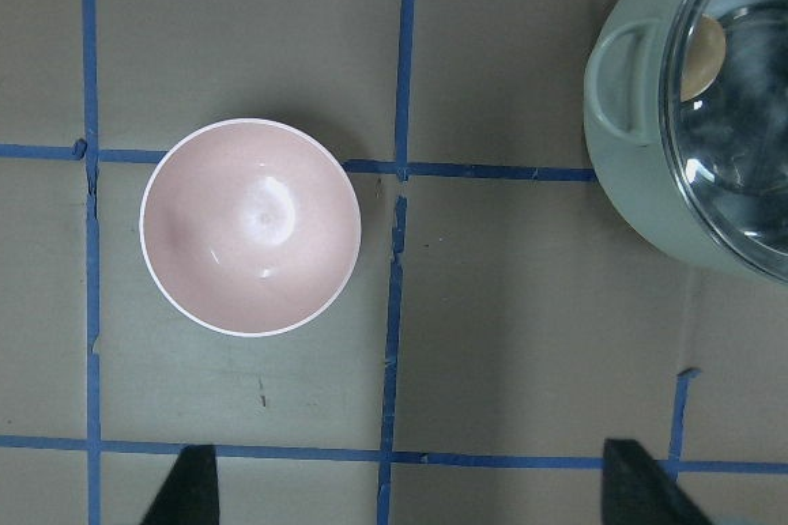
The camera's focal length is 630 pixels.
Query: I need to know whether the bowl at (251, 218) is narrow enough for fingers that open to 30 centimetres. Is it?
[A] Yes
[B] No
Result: [A] Yes
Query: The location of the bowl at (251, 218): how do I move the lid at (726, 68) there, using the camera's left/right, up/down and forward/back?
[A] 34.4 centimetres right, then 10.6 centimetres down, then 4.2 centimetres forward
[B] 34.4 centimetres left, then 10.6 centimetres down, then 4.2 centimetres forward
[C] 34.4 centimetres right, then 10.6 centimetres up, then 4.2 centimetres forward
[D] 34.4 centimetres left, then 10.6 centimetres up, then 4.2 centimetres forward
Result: [B] 34.4 centimetres left, then 10.6 centimetres down, then 4.2 centimetres forward
